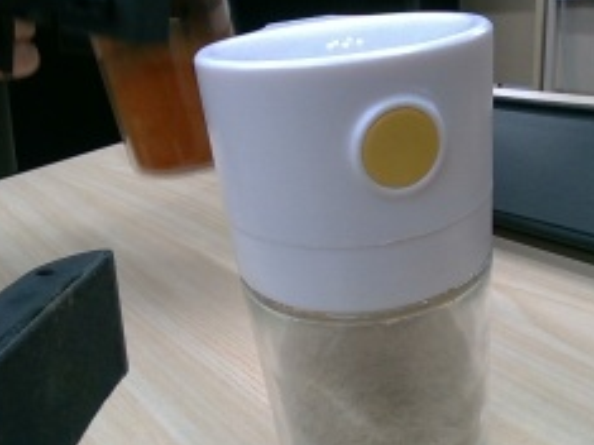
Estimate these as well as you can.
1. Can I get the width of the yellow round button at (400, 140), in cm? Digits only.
1.3
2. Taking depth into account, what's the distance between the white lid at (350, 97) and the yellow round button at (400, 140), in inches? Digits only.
0.4
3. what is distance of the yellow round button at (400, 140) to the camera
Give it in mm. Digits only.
87
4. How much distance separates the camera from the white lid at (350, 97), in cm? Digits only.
8.3
